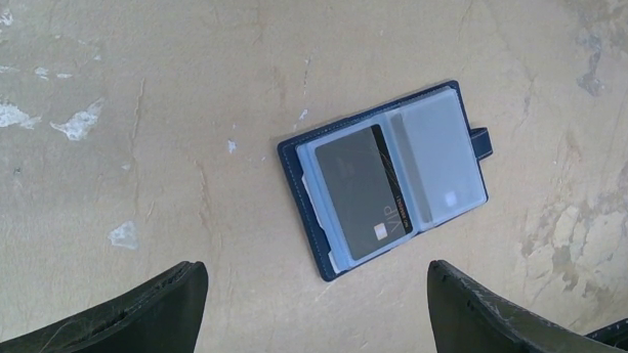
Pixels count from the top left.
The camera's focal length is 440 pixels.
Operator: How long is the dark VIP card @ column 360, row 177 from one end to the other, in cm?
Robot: Approximately 8.4 cm
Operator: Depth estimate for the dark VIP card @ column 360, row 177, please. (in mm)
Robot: Approximately 311 mm
